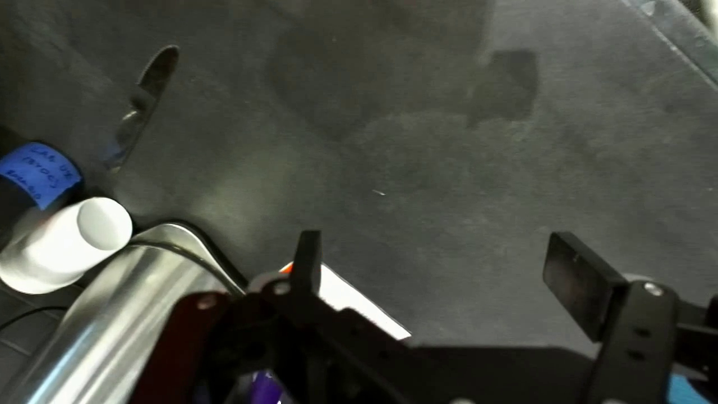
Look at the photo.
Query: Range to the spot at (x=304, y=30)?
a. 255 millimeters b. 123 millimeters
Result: a.
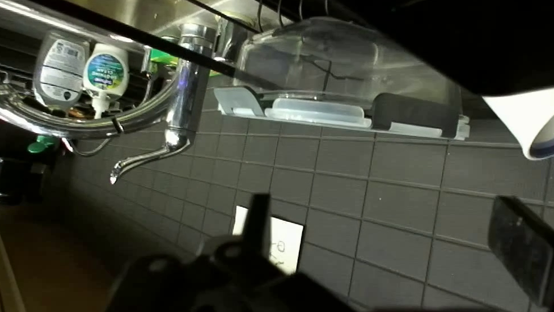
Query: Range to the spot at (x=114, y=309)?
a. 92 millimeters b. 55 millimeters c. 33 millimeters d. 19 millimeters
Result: a.
